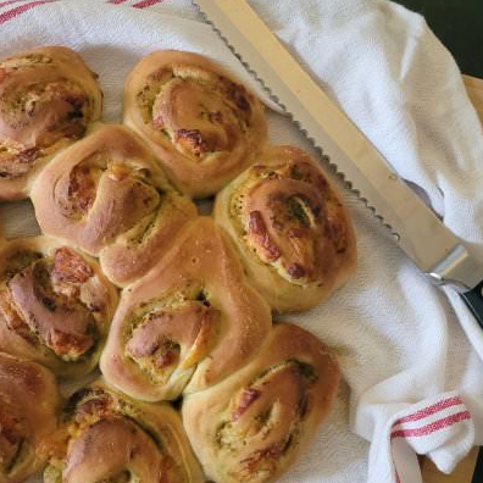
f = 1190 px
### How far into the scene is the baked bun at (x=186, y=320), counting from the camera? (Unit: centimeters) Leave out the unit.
59.6

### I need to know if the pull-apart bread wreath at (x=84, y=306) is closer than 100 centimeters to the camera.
yep

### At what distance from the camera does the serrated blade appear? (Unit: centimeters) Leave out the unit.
65.1

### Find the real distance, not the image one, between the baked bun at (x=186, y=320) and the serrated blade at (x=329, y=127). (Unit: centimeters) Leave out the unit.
14.1

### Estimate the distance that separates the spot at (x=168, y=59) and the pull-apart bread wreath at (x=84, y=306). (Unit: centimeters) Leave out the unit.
14.4

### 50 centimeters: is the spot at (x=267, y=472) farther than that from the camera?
yep

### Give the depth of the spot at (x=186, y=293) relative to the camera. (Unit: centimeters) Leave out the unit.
60.3

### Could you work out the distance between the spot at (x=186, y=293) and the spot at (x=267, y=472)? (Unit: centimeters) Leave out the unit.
10.0

